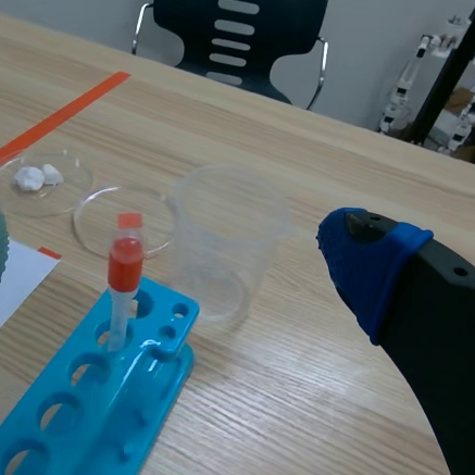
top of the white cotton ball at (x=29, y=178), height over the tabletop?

1.6 centimetres.

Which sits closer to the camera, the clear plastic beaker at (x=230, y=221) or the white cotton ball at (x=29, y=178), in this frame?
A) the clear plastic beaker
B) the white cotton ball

A

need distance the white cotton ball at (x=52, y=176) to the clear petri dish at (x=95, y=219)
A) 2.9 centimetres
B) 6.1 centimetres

B

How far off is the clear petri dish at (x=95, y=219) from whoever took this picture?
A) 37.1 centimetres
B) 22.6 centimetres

A

